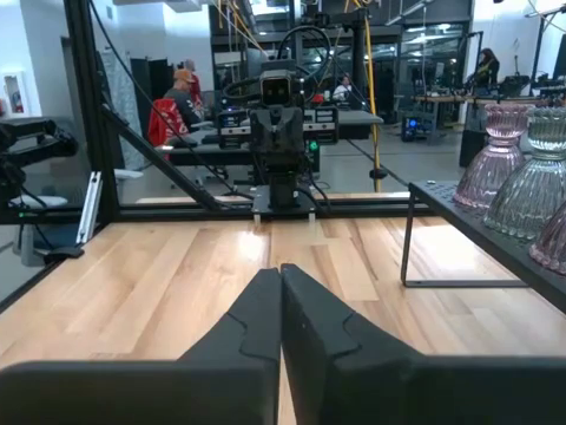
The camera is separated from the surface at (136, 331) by 0.41m.
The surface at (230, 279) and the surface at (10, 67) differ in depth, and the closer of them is the surface at (230, 279).
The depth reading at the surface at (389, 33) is 4.23m.
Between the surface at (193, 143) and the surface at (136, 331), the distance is 0.98m.
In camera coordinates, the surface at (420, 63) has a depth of 4.34m.
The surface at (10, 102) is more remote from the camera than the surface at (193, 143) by 1.52m.
